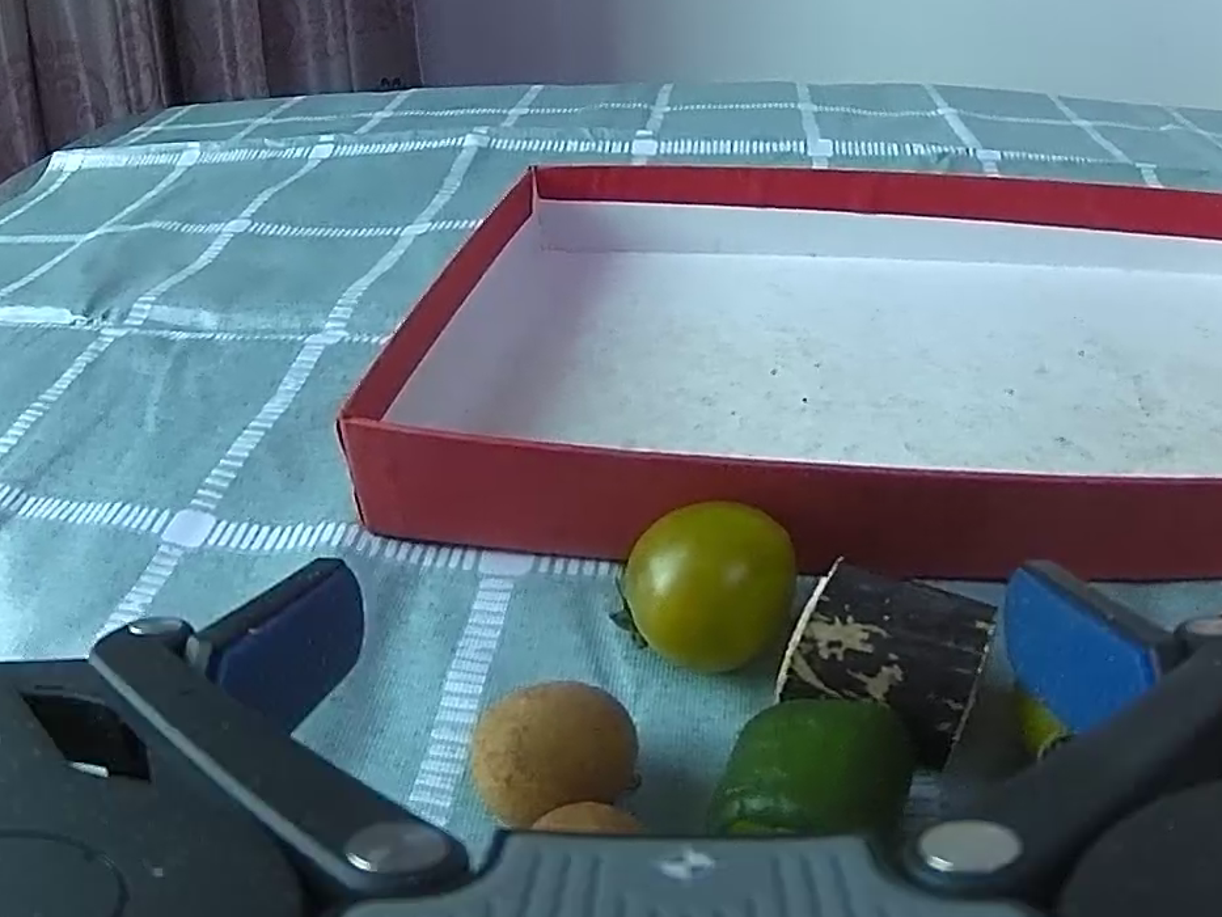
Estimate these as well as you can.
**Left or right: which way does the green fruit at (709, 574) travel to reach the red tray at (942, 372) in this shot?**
Right.

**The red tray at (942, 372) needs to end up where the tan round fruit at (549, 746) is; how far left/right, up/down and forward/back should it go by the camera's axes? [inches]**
Left 4.0 in, then down 2.2 in, then back 5.8 in.

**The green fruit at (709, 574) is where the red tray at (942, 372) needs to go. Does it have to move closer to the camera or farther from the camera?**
Closer.

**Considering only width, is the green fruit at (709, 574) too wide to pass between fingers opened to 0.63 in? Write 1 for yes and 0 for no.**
1

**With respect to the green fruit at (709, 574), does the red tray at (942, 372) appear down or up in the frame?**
Up.

